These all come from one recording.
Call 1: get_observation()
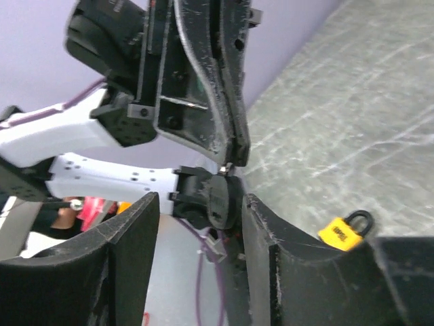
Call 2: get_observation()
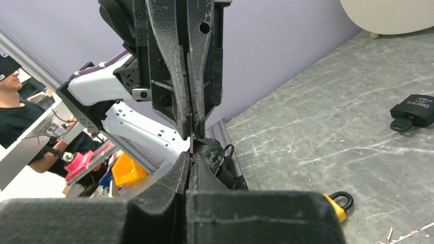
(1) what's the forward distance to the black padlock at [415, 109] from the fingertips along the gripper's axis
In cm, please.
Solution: Looks like 19.2 cm.
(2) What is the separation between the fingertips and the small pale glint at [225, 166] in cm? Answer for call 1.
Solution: Distance is 2.0 cm.
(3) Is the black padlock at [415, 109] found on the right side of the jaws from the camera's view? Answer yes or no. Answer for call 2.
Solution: Yes.
